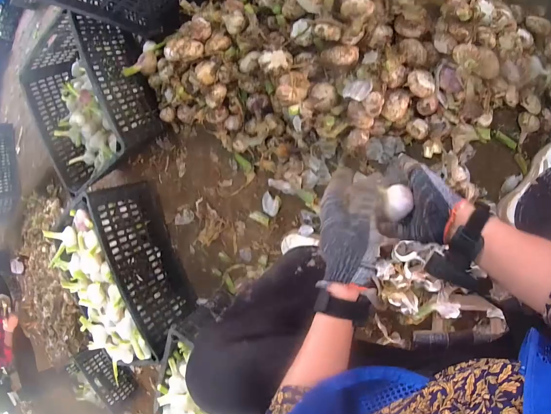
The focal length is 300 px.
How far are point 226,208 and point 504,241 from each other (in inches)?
23.29

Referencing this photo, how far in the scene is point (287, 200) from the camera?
65.8 cm

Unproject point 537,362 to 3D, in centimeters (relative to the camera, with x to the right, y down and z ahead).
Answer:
(21.9, 13.4, 16.0)

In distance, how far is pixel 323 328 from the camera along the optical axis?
0.298 meters

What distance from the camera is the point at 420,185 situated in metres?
0.332

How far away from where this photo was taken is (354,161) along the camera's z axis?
58.7 cm

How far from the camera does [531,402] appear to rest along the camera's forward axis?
0.126 meters

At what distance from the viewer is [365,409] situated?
0.280 m

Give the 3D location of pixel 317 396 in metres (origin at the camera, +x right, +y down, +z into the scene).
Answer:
(0.034, 0.186, 0.253)

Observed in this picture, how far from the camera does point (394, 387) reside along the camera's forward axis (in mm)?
286

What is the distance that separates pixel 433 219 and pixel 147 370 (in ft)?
3.986

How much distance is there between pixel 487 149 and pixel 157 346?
34.97 inches

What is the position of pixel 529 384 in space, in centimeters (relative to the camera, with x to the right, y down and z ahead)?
(19.2, 14.1, 14.2)

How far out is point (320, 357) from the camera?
29.1cm

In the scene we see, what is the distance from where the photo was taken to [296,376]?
29.5 cm
